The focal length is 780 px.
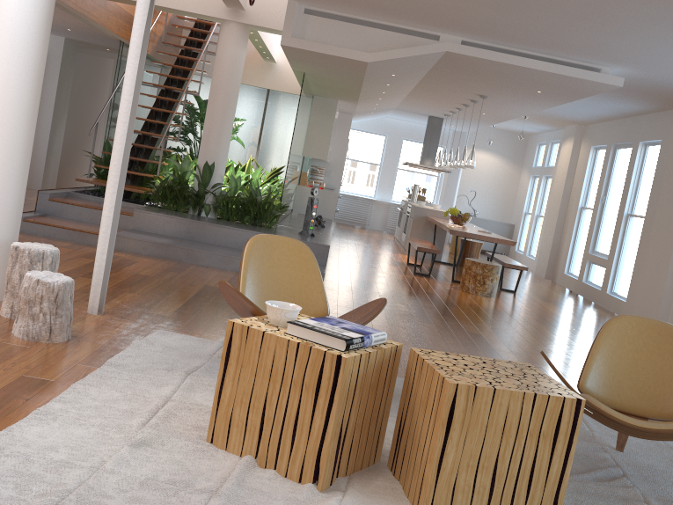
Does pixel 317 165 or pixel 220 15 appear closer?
pixel 220 15

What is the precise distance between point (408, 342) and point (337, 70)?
13.1 ft

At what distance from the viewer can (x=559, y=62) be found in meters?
7.78

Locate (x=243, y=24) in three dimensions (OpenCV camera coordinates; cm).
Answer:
(-104, -255, 874)

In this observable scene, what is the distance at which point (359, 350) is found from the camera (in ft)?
9.82

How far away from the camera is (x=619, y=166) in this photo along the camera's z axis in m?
11.3

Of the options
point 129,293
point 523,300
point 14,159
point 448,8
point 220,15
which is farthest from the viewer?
point 523,300

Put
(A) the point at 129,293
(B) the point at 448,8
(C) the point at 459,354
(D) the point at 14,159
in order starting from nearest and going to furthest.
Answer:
(C) the point at 459,354 < (D) the point at 14,159 < (A) the point at 129,293 < (B) the point at 448,8

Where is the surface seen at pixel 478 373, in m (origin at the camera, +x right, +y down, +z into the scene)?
(0.54, 0.46, 2.97)

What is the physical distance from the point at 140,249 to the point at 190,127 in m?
5.02

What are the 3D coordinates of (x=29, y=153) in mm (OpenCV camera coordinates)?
(-1872, -605, 4846)

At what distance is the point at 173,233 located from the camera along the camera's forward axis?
8.32m

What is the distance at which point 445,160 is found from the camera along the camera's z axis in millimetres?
13361

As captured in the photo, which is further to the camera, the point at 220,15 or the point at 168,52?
the point at 168,52

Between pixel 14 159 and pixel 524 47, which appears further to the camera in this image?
pixel 524 47

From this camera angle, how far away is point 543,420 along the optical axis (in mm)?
2848

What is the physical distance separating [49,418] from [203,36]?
9.62m

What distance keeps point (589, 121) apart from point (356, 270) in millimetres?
5281

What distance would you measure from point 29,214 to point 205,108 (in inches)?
176

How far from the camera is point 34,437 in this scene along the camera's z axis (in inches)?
116

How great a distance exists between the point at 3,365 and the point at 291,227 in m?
6.12

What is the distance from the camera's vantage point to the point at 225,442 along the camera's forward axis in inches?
122

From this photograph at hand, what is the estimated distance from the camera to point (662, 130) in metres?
9.75
